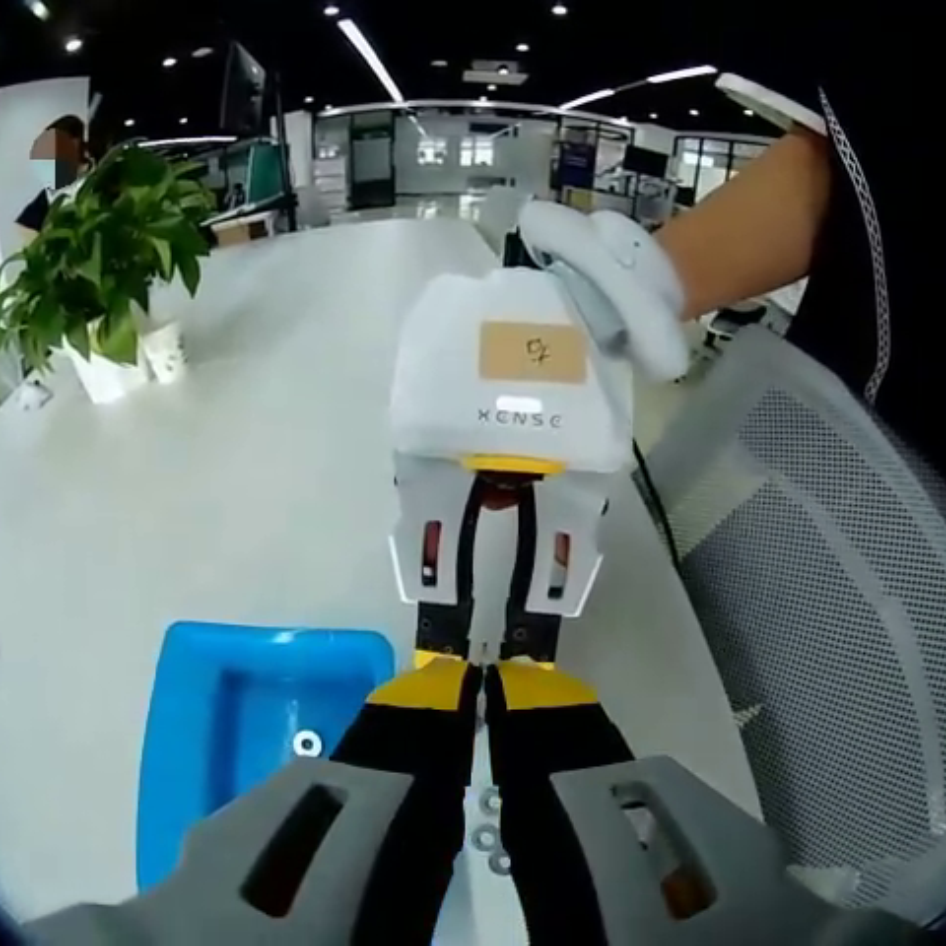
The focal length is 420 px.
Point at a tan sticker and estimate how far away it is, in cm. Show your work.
Location: (517, 349)
Edge pixels: (479, 350), (583, 354)
Apparent size = √((583 − 479)² + (354 − 350)²) = 104 px
Real size ≈ 2.5 cm
Distance from the camera = focal length × real size ÷ apparent size = 420 × 2.5 ÷ 104 = 10.1 cm
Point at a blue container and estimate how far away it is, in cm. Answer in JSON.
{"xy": [237, 690], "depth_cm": 18.3}
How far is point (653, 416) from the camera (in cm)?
172.8
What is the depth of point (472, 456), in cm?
10.3
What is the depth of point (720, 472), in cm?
28.8
